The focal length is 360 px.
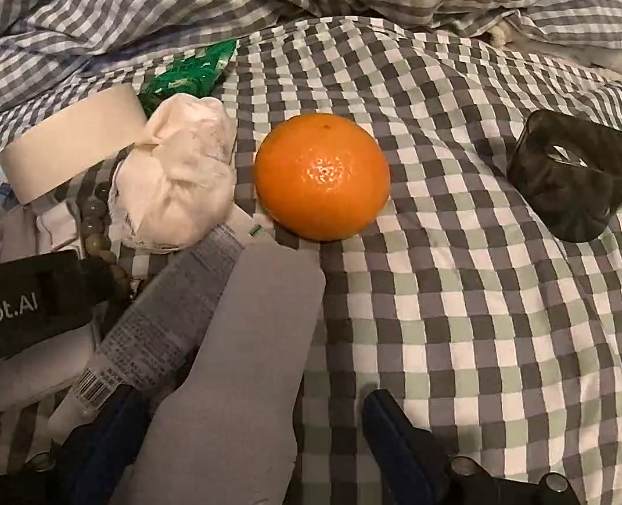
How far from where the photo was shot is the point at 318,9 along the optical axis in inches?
10.39

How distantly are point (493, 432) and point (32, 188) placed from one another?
216mm

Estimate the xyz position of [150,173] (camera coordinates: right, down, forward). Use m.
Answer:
(-0.066, -0.035, 0.137)

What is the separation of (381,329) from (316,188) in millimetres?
55

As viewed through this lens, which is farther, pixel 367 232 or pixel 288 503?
pixel 367 232

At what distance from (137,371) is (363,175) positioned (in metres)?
0.108

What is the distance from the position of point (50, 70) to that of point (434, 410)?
39.4 cm

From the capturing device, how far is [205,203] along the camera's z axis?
12.8 centimetres

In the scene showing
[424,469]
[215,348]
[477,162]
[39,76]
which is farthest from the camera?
[39,76]

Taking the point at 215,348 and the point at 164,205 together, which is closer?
the point at 215,348

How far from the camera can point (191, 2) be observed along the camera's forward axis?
0.722ft

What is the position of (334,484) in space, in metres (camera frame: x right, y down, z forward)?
(0.010, 0.073, 0.097)

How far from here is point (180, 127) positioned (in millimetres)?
134

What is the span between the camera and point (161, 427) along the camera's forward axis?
7.5cm

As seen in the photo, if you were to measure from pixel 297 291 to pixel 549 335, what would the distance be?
0.340 ft

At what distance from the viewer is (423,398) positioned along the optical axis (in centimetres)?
11.2

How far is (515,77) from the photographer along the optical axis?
22.2 centimetres

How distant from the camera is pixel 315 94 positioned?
0.680 feet

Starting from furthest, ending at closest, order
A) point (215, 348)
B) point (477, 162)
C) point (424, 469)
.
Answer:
point (477, 162), point (215, 348), point (424, 469)

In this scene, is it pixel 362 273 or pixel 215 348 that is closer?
pixel 215 348

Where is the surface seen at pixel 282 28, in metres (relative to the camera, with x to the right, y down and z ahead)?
(-0.015, -0.173, 0.236)

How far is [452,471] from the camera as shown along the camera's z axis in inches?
2.54

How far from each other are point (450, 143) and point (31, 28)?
36.8cm
